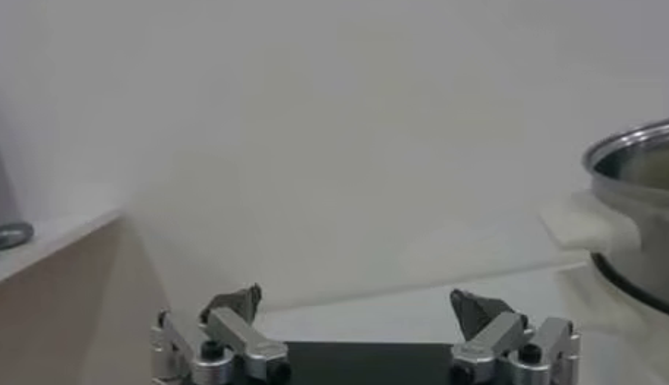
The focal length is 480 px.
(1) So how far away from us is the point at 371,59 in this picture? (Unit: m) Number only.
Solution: 0.646
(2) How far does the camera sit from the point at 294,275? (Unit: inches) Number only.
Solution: 28.7
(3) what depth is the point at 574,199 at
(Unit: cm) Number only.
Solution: 35.0
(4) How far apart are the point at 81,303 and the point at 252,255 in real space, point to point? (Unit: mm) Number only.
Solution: 318
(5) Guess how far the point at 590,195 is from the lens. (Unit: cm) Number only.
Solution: 34.4
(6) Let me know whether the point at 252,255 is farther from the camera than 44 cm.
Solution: Yes.
